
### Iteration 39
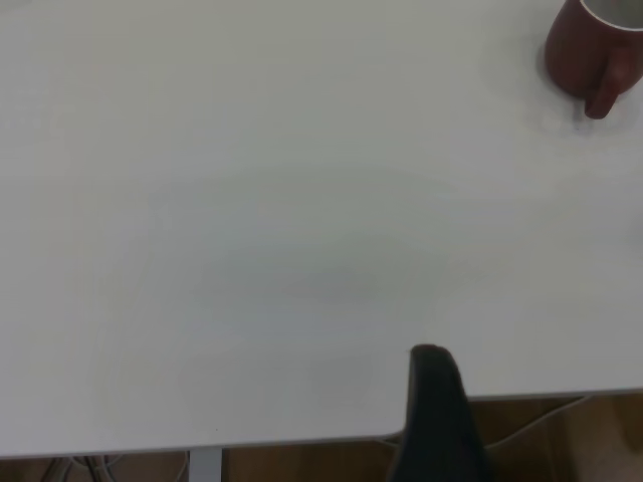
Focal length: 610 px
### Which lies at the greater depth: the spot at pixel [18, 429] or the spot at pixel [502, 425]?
spot at pixel [502, 425]

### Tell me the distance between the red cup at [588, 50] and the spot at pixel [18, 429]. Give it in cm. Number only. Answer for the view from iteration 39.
54.4

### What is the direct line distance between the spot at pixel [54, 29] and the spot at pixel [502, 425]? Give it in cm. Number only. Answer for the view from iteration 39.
111.7


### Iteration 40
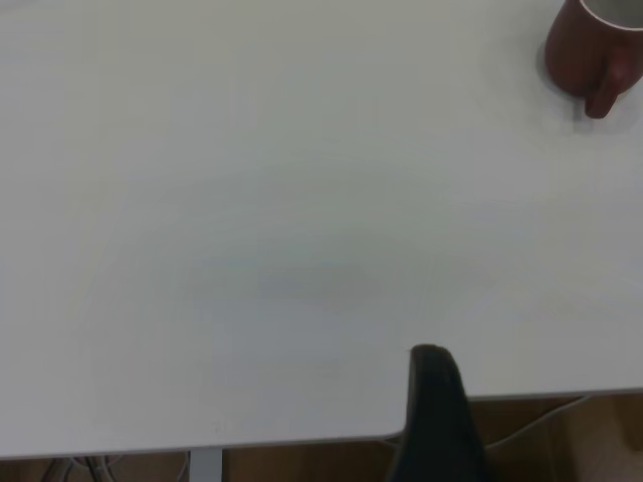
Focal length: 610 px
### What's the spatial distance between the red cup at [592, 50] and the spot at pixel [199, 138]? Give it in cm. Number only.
34.9

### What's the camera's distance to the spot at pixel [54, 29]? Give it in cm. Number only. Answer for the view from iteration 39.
62.0

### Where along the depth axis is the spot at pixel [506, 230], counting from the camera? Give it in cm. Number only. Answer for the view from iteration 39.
52.2

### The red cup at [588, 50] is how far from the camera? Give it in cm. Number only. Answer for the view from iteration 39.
52.9

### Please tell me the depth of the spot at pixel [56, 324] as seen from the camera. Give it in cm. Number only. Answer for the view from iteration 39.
48.8

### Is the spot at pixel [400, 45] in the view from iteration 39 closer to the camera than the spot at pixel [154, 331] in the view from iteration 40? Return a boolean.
False

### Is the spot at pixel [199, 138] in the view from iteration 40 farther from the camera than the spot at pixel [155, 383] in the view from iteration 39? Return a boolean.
True

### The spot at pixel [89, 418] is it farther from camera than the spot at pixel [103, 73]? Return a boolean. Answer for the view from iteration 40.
False

